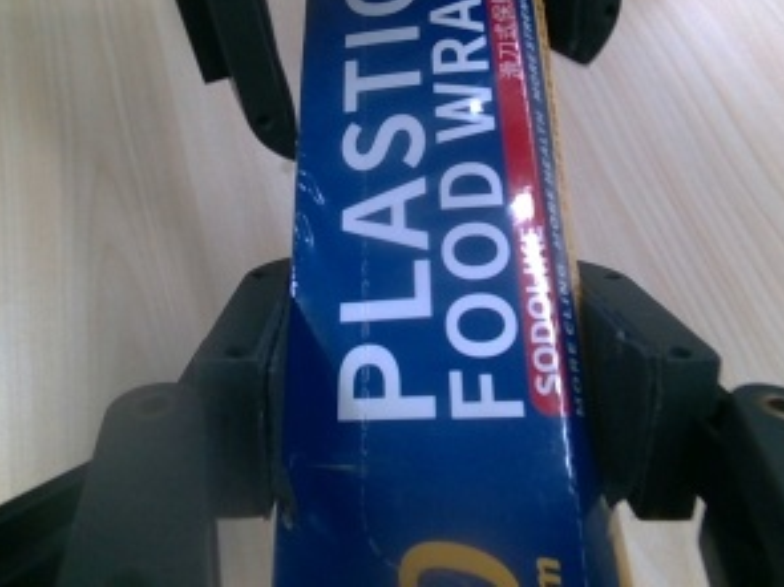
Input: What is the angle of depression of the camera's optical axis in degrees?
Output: 68 degrees.
